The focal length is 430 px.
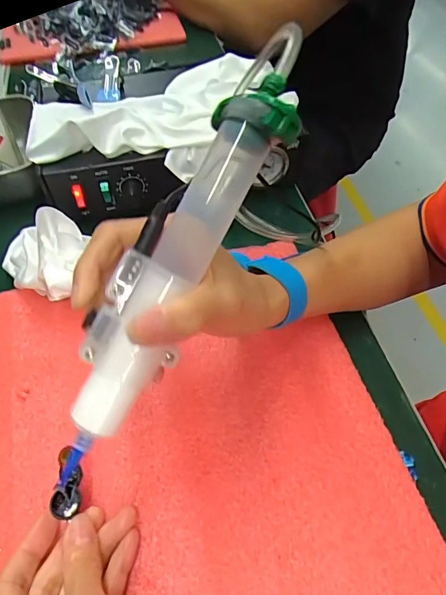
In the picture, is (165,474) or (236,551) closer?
(236,551)

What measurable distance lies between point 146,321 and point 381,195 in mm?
1807

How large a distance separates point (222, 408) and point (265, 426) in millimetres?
30

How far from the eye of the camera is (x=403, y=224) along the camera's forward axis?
13.44 inches

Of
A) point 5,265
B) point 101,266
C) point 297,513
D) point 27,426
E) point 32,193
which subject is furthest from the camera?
point 32,193

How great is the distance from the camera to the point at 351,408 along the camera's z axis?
279 mm

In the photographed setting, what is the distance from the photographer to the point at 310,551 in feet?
0.758

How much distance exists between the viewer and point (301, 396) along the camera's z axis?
284mm

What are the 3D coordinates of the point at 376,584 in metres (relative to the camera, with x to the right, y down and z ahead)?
(0.079, 0.148, 0.222)

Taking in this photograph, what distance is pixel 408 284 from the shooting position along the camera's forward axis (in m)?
0.345

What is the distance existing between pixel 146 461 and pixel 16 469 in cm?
7.7

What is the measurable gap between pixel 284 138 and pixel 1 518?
0.822 feet

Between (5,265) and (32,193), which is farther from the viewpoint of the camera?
(32,193)

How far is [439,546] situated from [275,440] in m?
0.102

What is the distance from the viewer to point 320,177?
37.44 inches

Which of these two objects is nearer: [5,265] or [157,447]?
[157,447]

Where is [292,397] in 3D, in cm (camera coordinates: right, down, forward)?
(4.6, 6.6, 28.4)

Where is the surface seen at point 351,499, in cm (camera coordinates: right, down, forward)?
(7.4, 11.5, 24.6)

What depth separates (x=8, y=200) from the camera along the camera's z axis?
40.5cm

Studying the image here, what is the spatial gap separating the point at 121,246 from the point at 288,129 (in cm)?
9.2

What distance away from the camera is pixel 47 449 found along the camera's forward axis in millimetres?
263

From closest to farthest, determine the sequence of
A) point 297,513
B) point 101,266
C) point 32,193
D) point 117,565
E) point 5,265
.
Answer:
point 101,266
point 117,565
point 297,513
point 5,265
point 32,193

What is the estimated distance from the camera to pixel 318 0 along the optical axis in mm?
546
